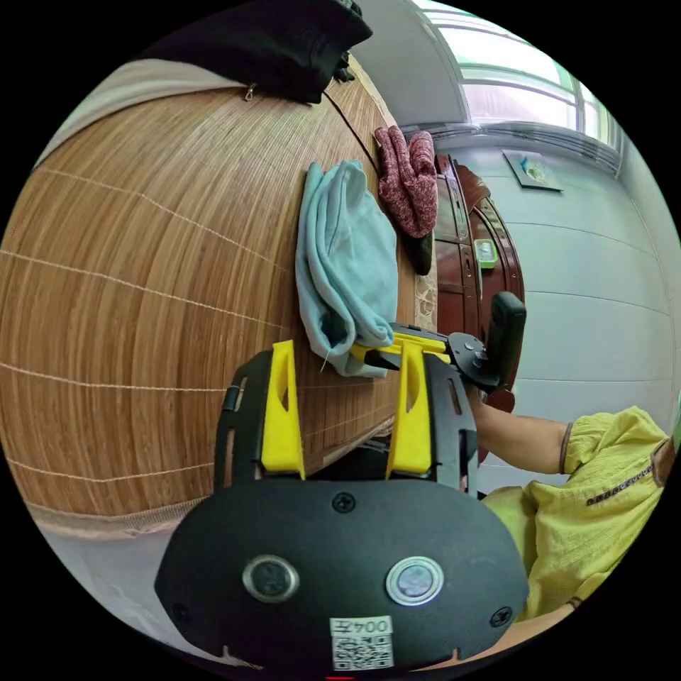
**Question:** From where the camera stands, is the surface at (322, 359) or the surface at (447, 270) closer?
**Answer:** That would be the surface at (322, 359).

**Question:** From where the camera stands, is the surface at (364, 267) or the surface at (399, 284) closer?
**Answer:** That would be the surface at (364, 267).

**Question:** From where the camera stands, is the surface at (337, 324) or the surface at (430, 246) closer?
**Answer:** That would be the surface at (337, 324).

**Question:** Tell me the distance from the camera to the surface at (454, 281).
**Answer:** It's 99.2 centimetres away.

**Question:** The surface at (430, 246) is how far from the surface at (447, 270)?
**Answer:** Roughly 23.8 centimetres in a straight line.

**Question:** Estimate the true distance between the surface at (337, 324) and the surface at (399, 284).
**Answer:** approx 50.5 centimetres

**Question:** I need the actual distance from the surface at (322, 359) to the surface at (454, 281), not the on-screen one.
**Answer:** That's roughly 103.9 centimetres.

